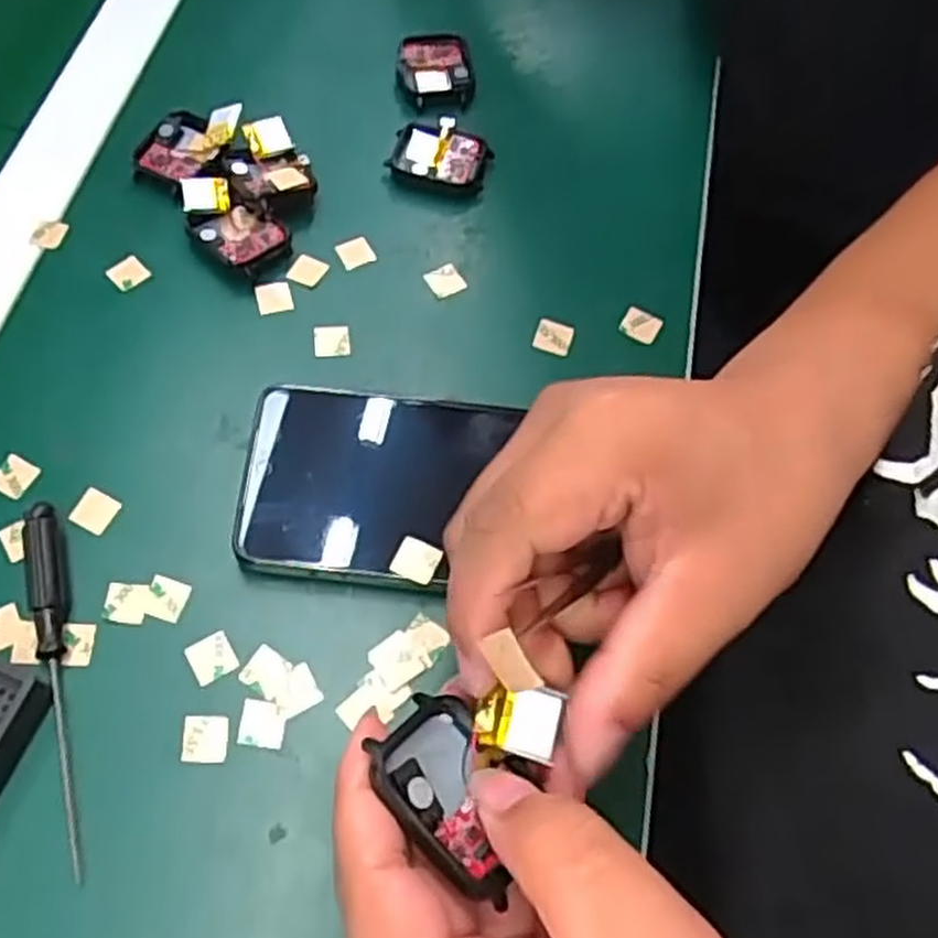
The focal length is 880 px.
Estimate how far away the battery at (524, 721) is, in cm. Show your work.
Opposite edges: (473, 726), (560, 726)
Real span across the line of sight ≈ 2.3 cm
Apparent span = 560 - 473 = 87 px
Distance from the camera = focal length × real span / apparent span = 880 × 2.3 / 87 = 23.3 cm
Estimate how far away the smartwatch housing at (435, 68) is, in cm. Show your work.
Opposite edges: (395, 72), (474, 72)
Real span across the line of sight ≈ 4.1 cm
Apparent span = 474 - 395 = 79 px
Distance from the camera = focal length × real span / apparent span = 880 × 4.1 / 79 = 45.7 cm
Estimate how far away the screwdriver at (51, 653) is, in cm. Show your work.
Opposite edges: (39, 502), (78, 882)
Real span across the line of sight ≈ 13.6 cm
Apparent span = √((78 - 39)² + (882 - 502)²) = 382 px
Distance from the camera = focal length × real span / apparent span = 880 × 13.6 / 382 = 31.3 cm
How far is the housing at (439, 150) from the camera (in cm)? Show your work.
Opposite edges: (389, 157), (493, 157)
Real span across the line of sight ≈ 5.1 cm
Apparent span = 493 - 389 = 104 px
Distance from the camera = focal length × real span / apparent span = 880 × 5.1 / 104 = 43.2 cm
